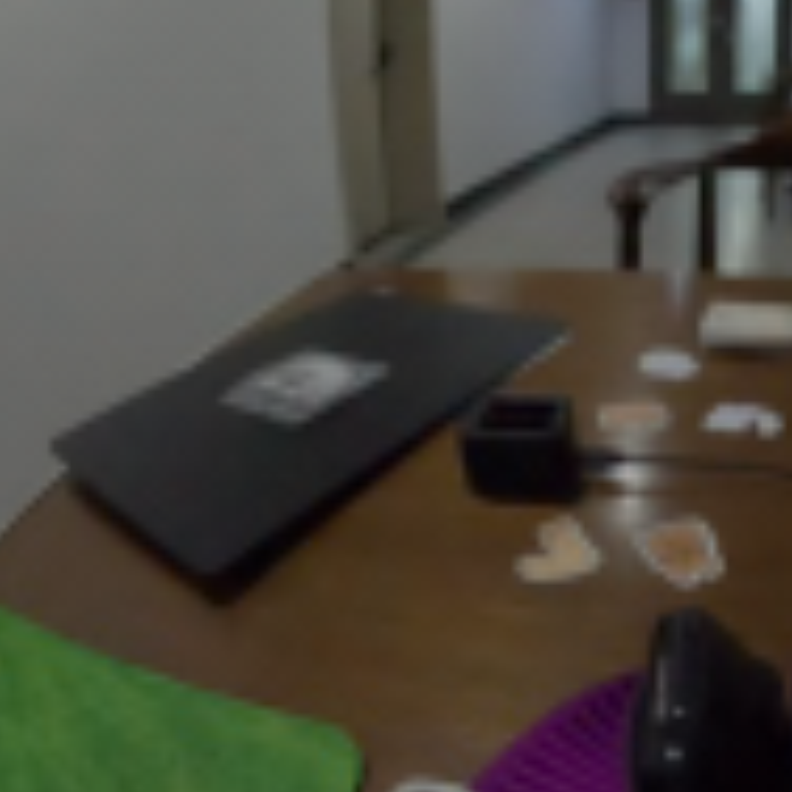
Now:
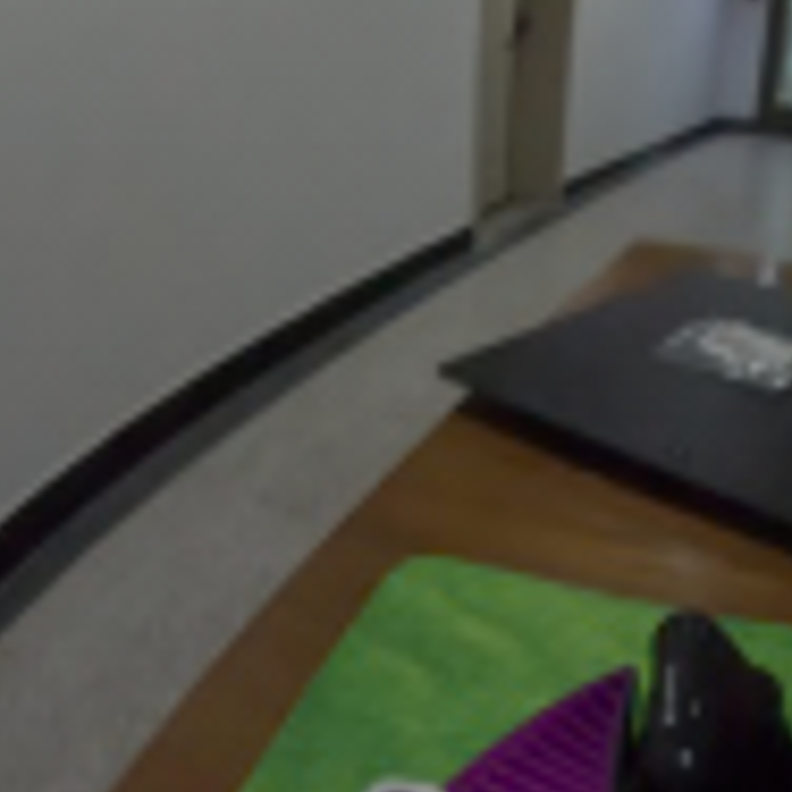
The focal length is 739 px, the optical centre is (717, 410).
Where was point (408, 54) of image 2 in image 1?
[256, 103]
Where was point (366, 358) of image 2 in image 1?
hidden
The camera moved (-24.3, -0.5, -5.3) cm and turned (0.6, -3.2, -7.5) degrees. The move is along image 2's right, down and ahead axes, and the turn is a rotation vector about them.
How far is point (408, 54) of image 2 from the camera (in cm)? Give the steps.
In image 1: (256, 103)
Lens distortion: too large to triangulate
Estimated depth ≈ 200.6 cm
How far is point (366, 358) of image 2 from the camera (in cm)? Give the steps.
In image 1: hidden, so can't triangulate
Estimated depth ≈ 195.9 cm
